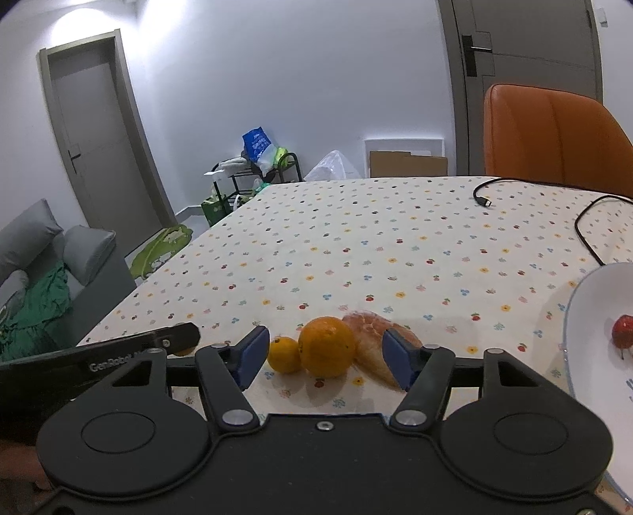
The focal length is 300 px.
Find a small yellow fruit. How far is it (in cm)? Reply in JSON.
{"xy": [284, 360], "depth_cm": 18.9}
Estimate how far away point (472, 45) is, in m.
1.049
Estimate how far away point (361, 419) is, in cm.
5.7
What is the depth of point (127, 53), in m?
1.676
